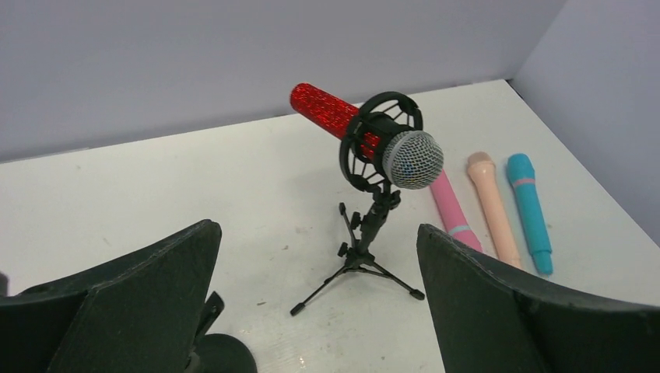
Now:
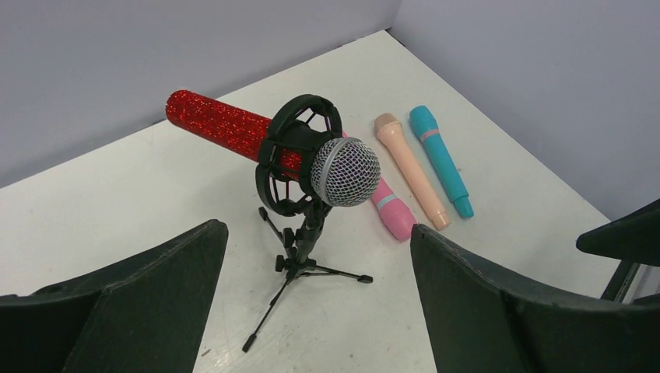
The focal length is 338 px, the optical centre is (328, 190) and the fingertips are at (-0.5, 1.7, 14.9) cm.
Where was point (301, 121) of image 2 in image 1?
[389, 116]
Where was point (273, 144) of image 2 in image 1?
[360, 120]
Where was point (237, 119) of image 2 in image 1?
[338, 107]
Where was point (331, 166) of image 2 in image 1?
[400, 148]
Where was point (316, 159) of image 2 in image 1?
[390, 142]
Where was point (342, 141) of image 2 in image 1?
[415, 132]
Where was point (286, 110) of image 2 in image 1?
[376, 99]
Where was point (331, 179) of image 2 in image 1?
[397, 157]
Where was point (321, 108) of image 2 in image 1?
[407, 106]
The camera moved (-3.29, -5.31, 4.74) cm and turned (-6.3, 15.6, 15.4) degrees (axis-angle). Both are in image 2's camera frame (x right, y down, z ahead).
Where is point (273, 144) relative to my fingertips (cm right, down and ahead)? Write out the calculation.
In image 1: (360, 120)
Lens distortion: small
Corrected for the turn = (360, 120) rotated by (6.3, -15.6, -15.4) degrees = (242, 85)
Disparity in y = 85 - 144 = -59 px
Pixels from centre = 85 - 190 = -105 px
Depth = (focal length · move down - pixels from centre · move ahead) / disparity = (338 · (-5.31) - (-105) · 4.74) / (-59) = (-1794.78 - (-497.7)) / (-59) = -1297.08 / (-59) = 22.0 cm
Right of the camera = (x - centre x) · depth / focal length = (273 - 328) · 22.0 / 338 = -3.6 cm
Down from the camera = (y - centre y) · depth / focal length = (144 - 190) · 22.0 / 338 = -3.0 cm
From the fingertips = (right, down, depth) - fingertips = (-3.6, -3.0, 22.0) - (-0.5, 1.7, 14.9) = (-3.1, -4.7, 7.1) cm
Would closing now pinch that exact spot? no
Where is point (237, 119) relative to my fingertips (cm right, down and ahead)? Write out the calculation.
In image 1: (338, 107)
Lens distortion: small
Corrected for the turn = (338, 107) rotated by (6.3, -15.6, -15.4) degrees = (214, 76)
Disparity in y = 76 - 119 = -43 px
Pixels from centre = 76 - 190 = -114 px
Depth = (focal length · move down - pixels from centre · move ahead) / disparity = (338 · (-5.31) - (-114) · 4.74) / (-43) = (-1794.78 - (-540.36)) / (-43) = -1254.42 / (-43) = 29.2 cm
Right of the camera = (x - centre x) · depth / focal length = (237 - 328) · 29.2 / 338 = -7.9 cm
Down from the camera = (y - centre y) · depth / focal length = (119 - 190) · 29.2 / 338 = -6.1 cm
From the fingertips = (right, down, depth) - fingertips = (-7.9, -6.1, 29.2) - (-0.5, 1.7, 14.9) = (-7.4, -7.8, 14.3) cm
Would closing now pinch that exact spot? no
